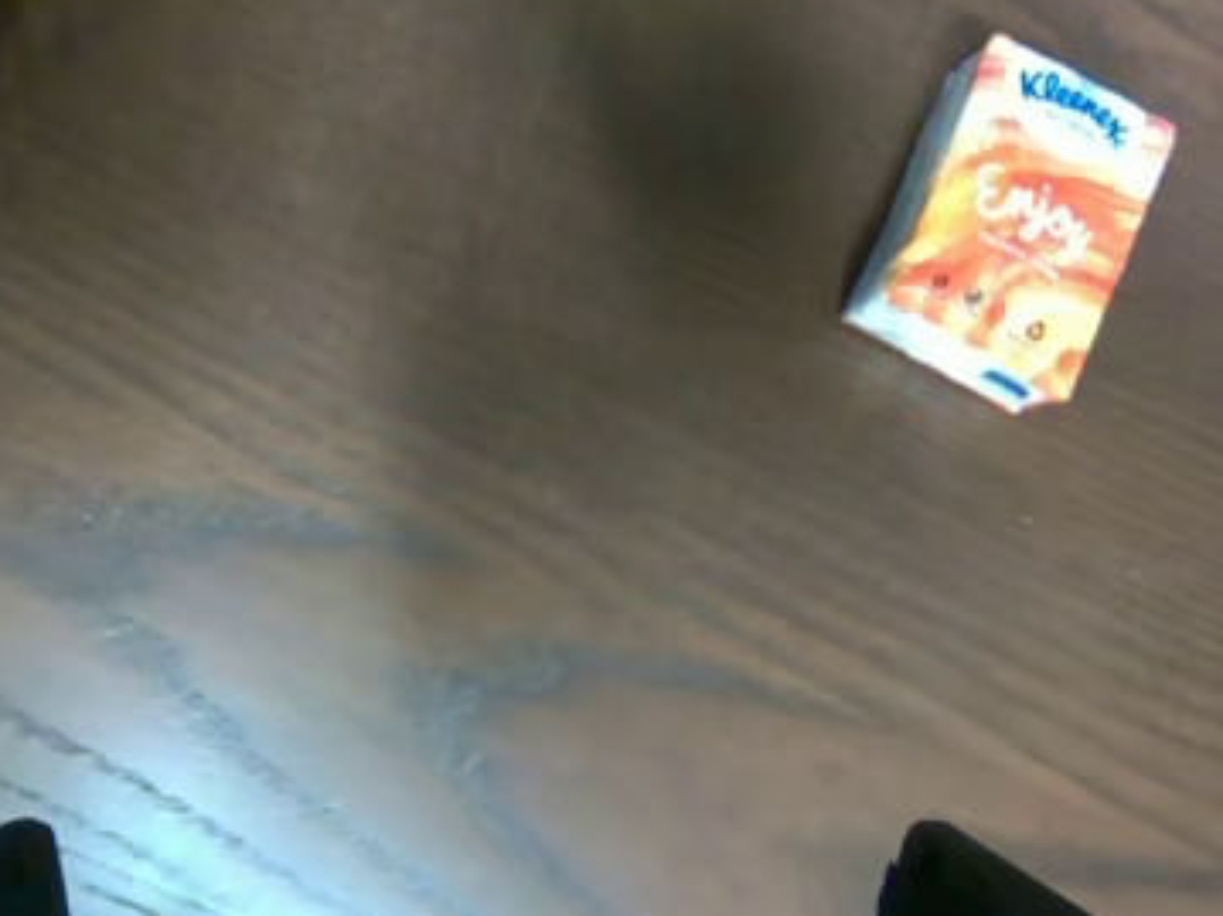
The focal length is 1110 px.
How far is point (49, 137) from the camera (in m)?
0.267
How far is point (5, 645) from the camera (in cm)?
25.7
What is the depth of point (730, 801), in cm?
26.5
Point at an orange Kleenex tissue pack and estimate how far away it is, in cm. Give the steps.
Pixel: (993, 270)
Edges: (948, 375), (1079, 76)
Span in pixels = √((1079 − 948)² + (375 − 76)²) = 326 px
Physical span ≈ 7.5 cm
Depth = focal length × physical span ÷ span in pixels = 1110 × 7.5 ÷ 326 = 25.5 cm
